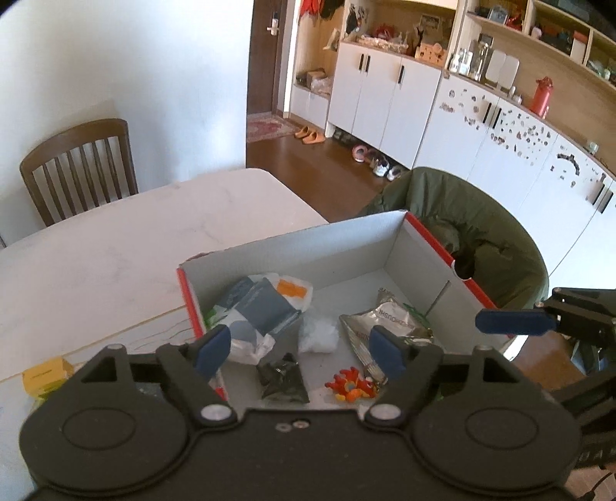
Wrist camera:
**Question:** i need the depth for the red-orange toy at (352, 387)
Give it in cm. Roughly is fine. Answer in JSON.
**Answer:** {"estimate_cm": 28}

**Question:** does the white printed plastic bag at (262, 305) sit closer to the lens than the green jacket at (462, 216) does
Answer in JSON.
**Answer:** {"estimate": true}

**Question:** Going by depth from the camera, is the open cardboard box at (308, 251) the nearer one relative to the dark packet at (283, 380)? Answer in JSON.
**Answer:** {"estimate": false}

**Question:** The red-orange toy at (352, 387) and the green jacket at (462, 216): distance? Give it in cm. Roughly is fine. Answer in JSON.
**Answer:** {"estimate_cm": 52}

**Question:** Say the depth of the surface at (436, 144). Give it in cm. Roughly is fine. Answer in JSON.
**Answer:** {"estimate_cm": 164}

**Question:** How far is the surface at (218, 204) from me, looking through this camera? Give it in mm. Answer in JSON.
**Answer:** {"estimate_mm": 481}

